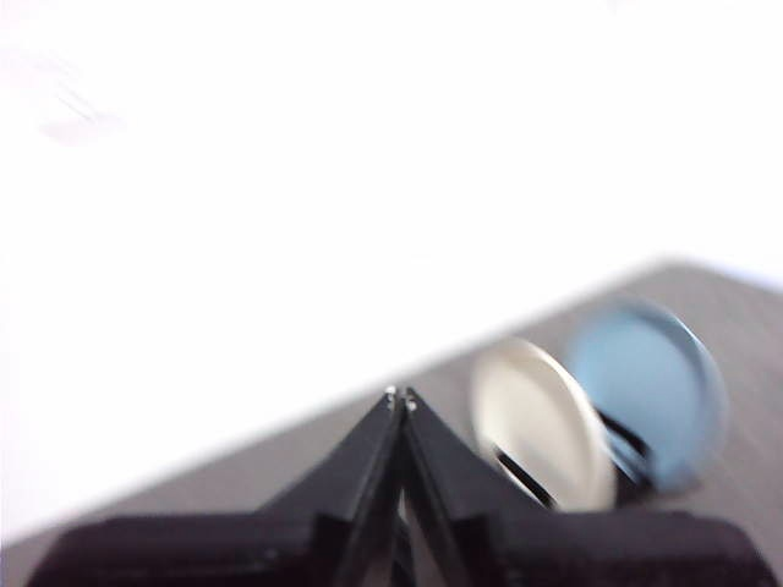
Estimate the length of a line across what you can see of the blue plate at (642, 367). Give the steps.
Physical size ≈ 15.2 cm
Edge pixels: (606, 418), (715, 363)
Size in the image = √((715 - 606)² + (418 - 363)²) = 122 px
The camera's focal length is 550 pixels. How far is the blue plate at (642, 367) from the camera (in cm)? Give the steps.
Depth = focal length · physical size / size in the image = 550 · 15.2 / 122 = 68.5 cm
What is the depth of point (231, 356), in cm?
81.8
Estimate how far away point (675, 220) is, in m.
1.199
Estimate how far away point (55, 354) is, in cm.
70.7
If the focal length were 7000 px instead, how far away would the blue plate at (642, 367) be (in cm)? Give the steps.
Depth = focal length · physical size / size in the image = 7000 · 15.2 / 122 = 872.1 cm
